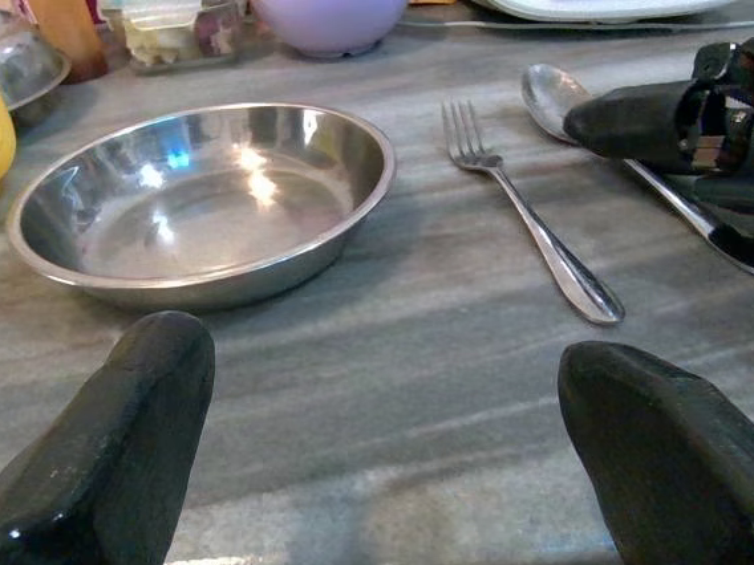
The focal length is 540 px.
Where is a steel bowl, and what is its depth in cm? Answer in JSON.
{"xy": [205, 208], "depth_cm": 26.6}
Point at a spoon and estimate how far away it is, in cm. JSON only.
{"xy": [552, 92], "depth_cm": 31.2}
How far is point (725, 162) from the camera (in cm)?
20.8
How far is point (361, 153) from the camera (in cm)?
25.5
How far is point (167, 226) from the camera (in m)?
0.258
